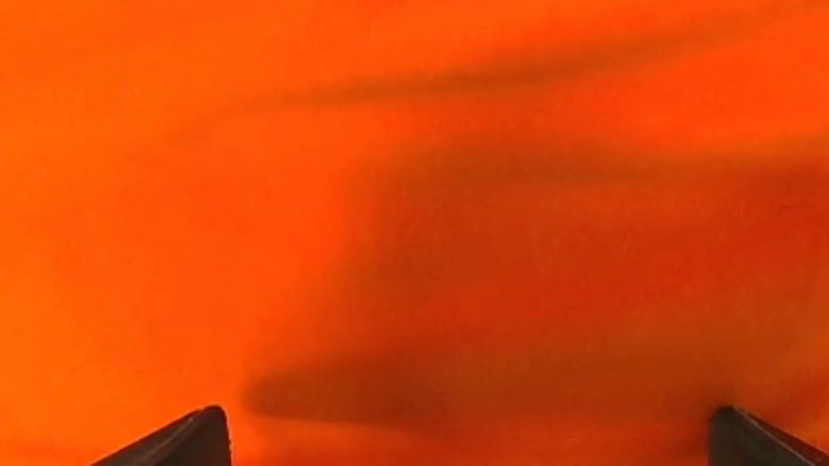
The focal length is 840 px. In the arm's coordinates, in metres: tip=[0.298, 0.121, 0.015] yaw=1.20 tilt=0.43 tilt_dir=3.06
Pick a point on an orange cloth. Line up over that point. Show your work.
Orange cloth: at (461, 170)
Spot straight below the gripper: (469, 420)
Error right in the picture: about -0.001 m
Error up in the picture: about 0.047 m
Picture right, in the arm's axes = (cos(yaw), sin(yaw)) = (cos(1.20), sin(1.20)) = (0.362, 0.932)
Picture up, in the arm's axes = (-sin(yaw), cos(yaw)) = (-0.932, 0.362)
Move = error right * picture right + error up * picture up = -0.001 * (0.362, 0.932) + 0.047 * (-0.932, 0.362) = (-0.044, 0.016) m
Goal = tip + move = (0.298, 0.121) + (-0.044, 0.016) = (0.254, 0.137) m
Distance to move = sqrt((-0.044)^2 + 0.016^2) = 0.047 m
Lined up before moving (within 0.02 m)? 0.047 >= 0.02, so no
